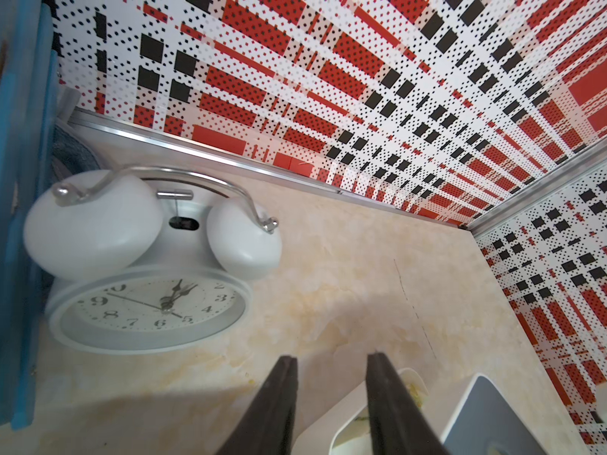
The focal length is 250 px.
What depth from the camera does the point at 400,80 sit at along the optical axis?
337 mm

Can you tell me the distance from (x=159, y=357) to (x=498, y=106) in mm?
541

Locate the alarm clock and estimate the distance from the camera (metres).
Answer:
(147, 307), 0.174 metres

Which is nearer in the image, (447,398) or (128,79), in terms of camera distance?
(447,398)

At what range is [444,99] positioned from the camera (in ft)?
1.21

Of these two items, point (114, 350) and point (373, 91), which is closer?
point (114, 350)

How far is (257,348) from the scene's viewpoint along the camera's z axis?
0.804 ft

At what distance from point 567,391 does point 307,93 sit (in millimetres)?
768

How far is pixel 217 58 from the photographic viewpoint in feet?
0.97

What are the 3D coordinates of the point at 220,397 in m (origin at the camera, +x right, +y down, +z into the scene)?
(-0.065, 0.127, 0.214)

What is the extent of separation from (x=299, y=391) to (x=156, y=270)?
0.593 ft

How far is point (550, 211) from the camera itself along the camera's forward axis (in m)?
0.55

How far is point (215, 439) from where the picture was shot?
7.85 inches

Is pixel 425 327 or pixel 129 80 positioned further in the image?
pixel 425 327

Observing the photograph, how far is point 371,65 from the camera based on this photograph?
316 millimetres

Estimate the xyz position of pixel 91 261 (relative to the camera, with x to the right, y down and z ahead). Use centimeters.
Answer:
(-8.6, 1.3, 11.5)

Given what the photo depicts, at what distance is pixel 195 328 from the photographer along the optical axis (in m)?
0.20

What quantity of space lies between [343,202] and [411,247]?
0.518 ft
